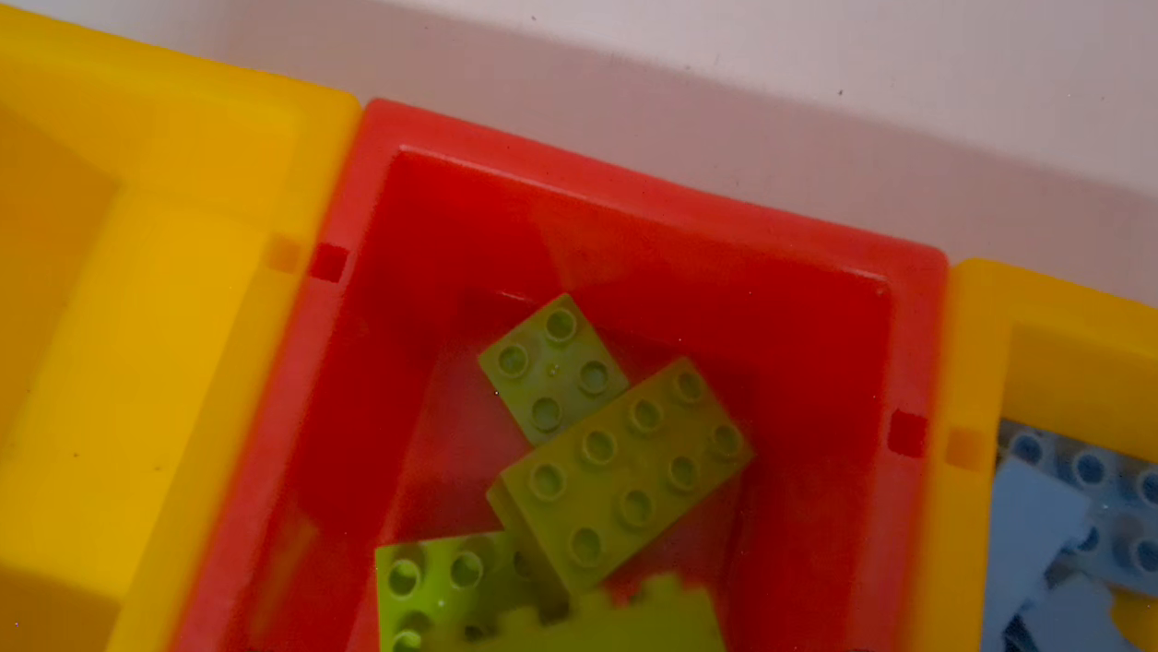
From the camera, which is not to the right of the other, the green legos near (x=622, y=475) or the blue legos near (x=1086, y=647)?
(1) the blue legos (2) the green legos
=> 2
If rows were numbered upward starting from the bottom edge, which of the green legos near (x=622, y=475) or the blue legos near (x=1086, y=647) would be in a higher-numbered row?
(1) the green legos (2) the blue legos
=> 1
If the green legos near (x=622, y=475) slid into the blue legos near (x=1086, y=647), which way would the blue legos near (x=1086, y=647) get knocked from the camera's view, right or left?
(1) left (2) right
=> 2
